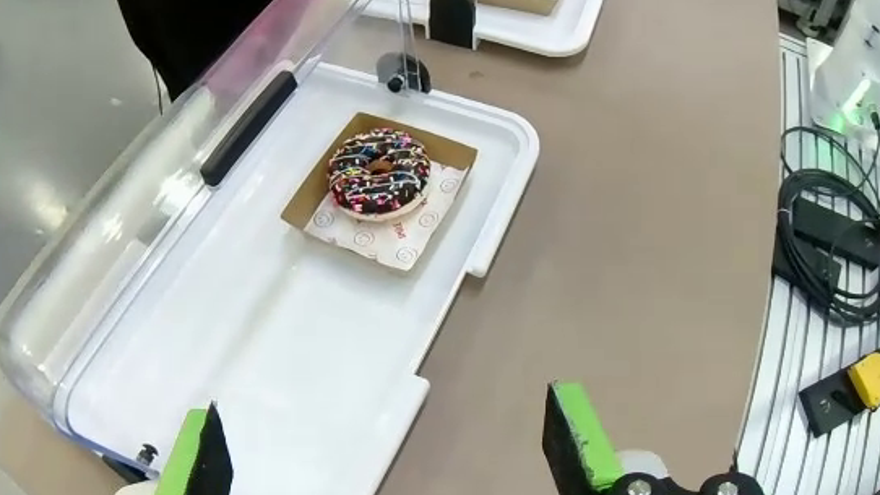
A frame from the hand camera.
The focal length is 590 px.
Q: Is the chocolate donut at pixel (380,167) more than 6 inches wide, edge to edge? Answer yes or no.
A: no
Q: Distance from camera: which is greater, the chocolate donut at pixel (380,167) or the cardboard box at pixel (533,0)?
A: the cardboard box
